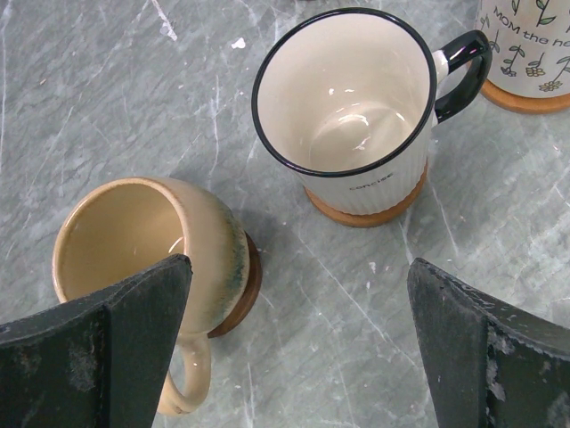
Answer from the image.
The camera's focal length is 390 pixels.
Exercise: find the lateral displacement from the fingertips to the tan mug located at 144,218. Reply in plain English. That's 10.5 centimetres left.
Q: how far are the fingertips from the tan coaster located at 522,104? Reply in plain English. Around 20.3 centimetres, I'd say.
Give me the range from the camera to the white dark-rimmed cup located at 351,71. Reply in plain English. I'd estimate 21.9 centimetres.
